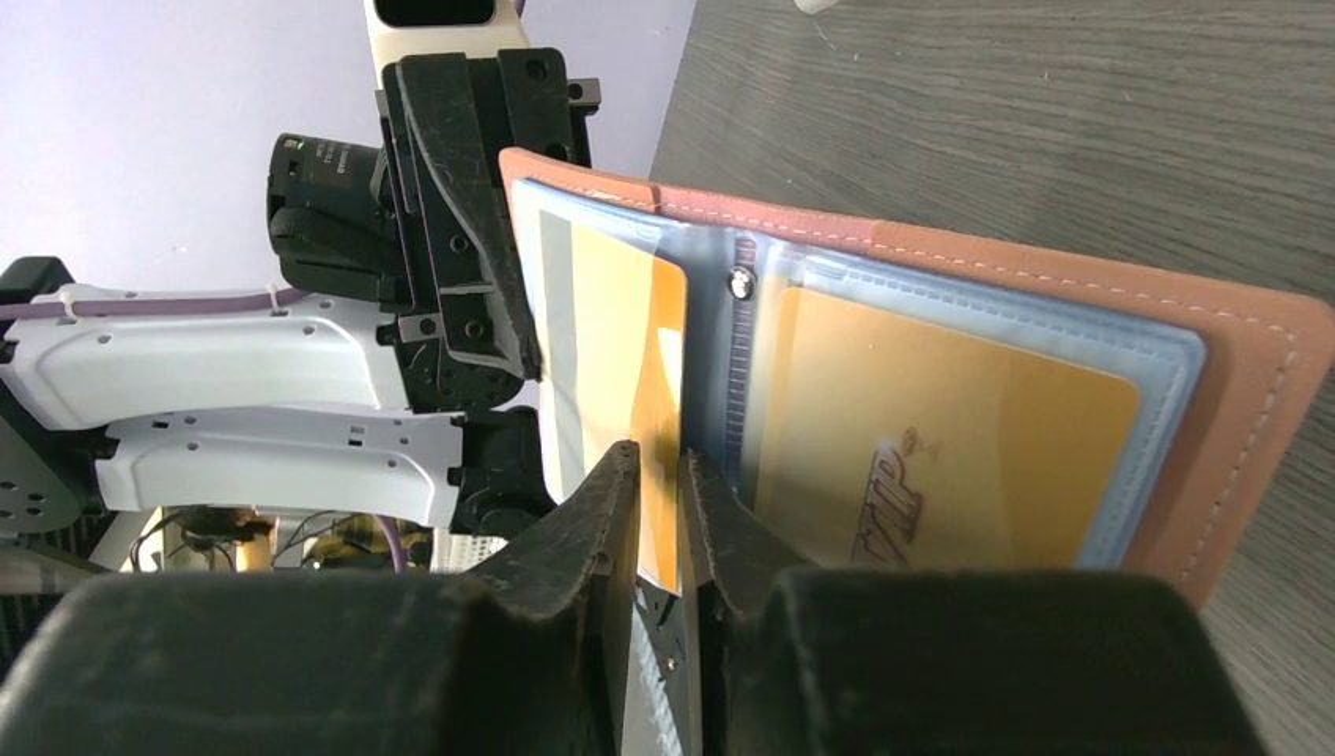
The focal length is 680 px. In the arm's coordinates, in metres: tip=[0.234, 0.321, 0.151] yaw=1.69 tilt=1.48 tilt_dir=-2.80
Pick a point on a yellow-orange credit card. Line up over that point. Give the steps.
Yellow-orange credit card: at (939, 444)
Going straight down, the gripper lands at: (1091, 518)
Gap right in the image ≈ 0.057 m (as if seen from straight overhead; perspective puts the point's pixel left of the landing spot)
Gap up in the image ≈ -0.014 m (as if seen from straight overhead; perspective puts the point's pixel above the landing spot)
Image right, in the arm's axes = (cos(yaw), sin(yaw)) = (cos(1.69), sin(1.69)) = (-0.119, 0.993)
Image up, in the arm's axes = (-sin(yaw), cos(yaw)) = (-0.993, -0.119)
Move = gap right × image right + gap up × image up = 0.057 × (-0.119, 0.993) + (-0.014) × (-0.993, -0.119) = (0.007, 0.058) m
Goal = tip + move = (0.234, 0.321) + (0.007, 0.058) = (0.241, 0.379) m
Distance to move = √(0.007² + 0.058²) = 0.058 m
Lined up before the move (within 0.02 m)? 0.058 ≥ 0.02, so no
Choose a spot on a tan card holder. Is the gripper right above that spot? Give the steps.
Tan card holder: at (1268, 329)
Going straight down, the gripper lands at: (1091, 518)
Gap right in the image ≈ 0.096 m
Gap up in the image ≈ -0.012 m (as if seen from straight overhead; perspective puts the point's pixel above the landing spot)
Image right, in the arm's axes = (cos(yaw), sin(yaw)) = (cos(1.69), sin(1.69)) = (-0.119, 0.993)
Image up, in the arm's axes = (-sin(yaw), cos(yaw)) = (-0.993, -0.119)
Move = gap right × image right + gap up × image up = 0.096 × (-0.119, 0.993) + (-0.012) × (-0.993, -0.119) = (0.000, 0.097) m
Goal = tip + move = (0.234, 0.321) + (0.000, 0.097) = (0.234, 0.418) m
Distance to move = √(0.000² + 0.097²) = 0.097 m
Lined up (within 0.02 m)? 0.097 ≥ 0.02, so no
